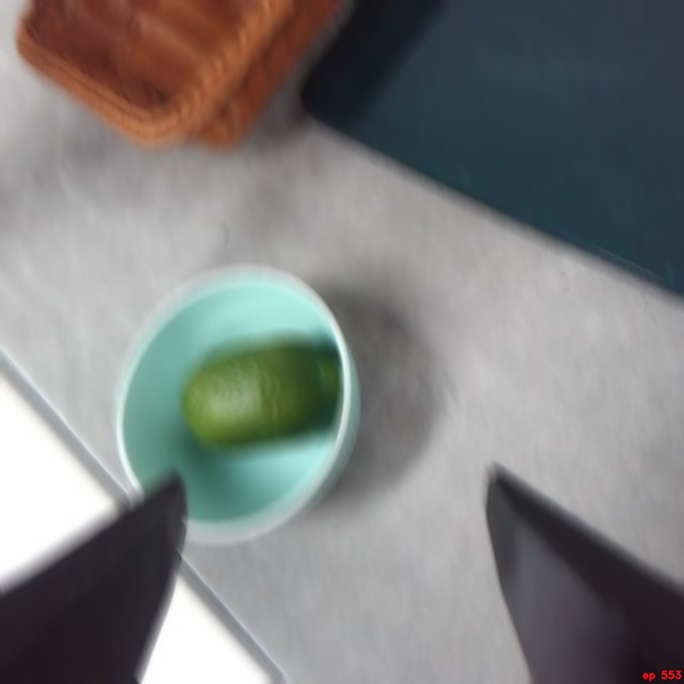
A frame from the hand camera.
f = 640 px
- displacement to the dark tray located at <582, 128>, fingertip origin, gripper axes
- Right 12.1 centimeters / up 5.4 centimeters / forward 22.9 centimeters.
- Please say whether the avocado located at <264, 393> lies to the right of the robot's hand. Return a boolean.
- False
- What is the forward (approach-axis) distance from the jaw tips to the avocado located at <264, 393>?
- Roughly 15.5 centimeters.
